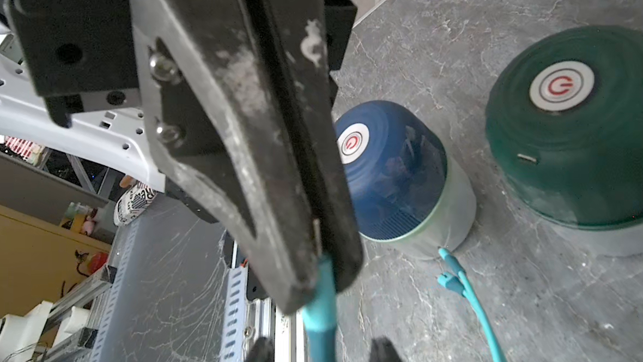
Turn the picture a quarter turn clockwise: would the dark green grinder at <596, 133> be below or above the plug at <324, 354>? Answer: below
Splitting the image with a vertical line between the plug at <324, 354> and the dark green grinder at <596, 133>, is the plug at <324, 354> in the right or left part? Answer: left
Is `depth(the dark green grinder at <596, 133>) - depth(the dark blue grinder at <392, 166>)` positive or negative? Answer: negative
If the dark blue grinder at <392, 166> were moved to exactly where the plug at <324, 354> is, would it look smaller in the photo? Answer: no
